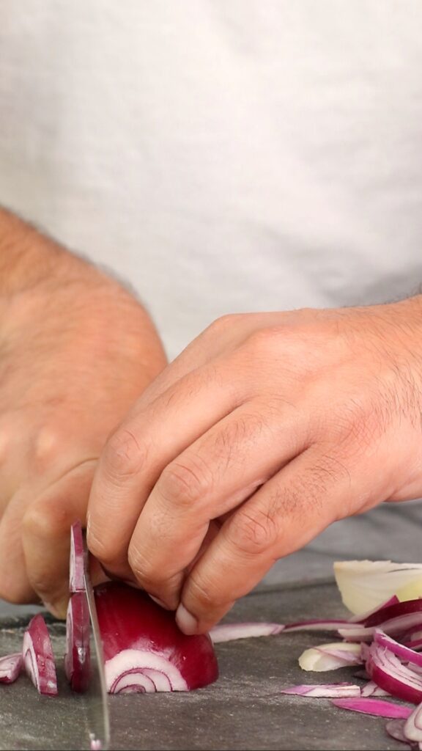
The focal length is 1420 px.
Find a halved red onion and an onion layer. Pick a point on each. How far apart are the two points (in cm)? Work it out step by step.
Halved red onion: pixel (149, 645), depth ≈ 55.9 cm
Onion layer: pixel (78, 643), depth ≈ 55.3 cm
Gap in the image plane ≈ 2.8 cm
Depth gap = 55.9 − 55.3 = 0.6 cm
Straight-line distance = √(gap in the image plane² + depth gap²) = √(2.8² + 0.6²) = 2.9 cm
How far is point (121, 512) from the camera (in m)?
0.545
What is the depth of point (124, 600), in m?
0.576
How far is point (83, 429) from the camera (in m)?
0.674
